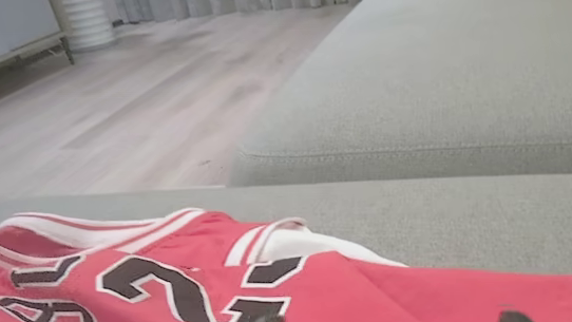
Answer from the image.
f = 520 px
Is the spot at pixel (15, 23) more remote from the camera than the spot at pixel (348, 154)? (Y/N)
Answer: Y
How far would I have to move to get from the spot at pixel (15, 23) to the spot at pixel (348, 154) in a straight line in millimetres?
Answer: about 2658 mm
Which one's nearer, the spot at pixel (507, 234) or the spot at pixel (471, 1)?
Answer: the spot at pixel (507, 234)
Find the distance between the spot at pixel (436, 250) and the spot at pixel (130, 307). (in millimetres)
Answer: about 156 mm
